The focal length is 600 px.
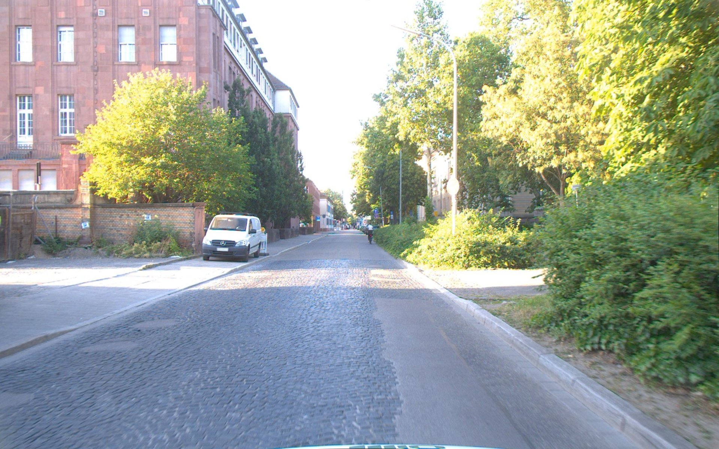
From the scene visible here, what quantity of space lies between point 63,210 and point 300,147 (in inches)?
1708

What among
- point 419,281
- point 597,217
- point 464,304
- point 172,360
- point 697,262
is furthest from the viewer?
point 419,281

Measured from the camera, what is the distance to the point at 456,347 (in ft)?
24.3

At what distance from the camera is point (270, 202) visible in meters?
48.0

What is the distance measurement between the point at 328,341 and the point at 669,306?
3.93 meters

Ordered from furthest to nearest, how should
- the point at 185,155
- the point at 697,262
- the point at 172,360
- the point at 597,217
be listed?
the point at 185,155 → the point at 597,217 → the point at 172,360 → the point at 697,262

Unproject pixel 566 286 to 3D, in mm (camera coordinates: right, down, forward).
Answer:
(2663, 826, 8014)

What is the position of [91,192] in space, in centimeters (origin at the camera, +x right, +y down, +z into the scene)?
(-1234, -122, 2725)

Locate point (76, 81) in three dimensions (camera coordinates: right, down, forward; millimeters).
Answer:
(-18507, -8548, 38690)

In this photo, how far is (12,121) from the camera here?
3869 centimetres

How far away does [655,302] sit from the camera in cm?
564

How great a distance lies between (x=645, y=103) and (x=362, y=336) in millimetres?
6490

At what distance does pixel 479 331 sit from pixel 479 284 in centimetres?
650

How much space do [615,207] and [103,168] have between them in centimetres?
2653

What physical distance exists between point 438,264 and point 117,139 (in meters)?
15.7

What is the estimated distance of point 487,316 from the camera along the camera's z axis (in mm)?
9436

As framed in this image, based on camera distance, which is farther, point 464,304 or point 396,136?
point 396,136

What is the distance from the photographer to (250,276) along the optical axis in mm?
18364

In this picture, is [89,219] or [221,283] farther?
[89,219]

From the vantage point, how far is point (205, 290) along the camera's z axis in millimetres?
14359

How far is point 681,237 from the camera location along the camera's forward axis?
222 inches

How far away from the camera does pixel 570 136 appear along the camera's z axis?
93.1ft

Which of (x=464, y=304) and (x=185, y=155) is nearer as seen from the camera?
(x=464, y=304)
